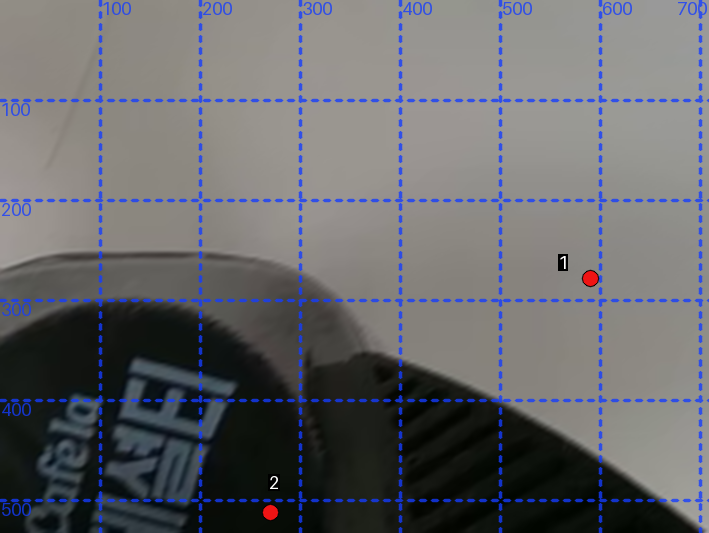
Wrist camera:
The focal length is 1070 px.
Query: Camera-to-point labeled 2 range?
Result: 9.1 centimeters.
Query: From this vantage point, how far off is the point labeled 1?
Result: 27.8 centimeters.
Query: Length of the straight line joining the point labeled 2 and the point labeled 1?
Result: 19.9 centimeters.
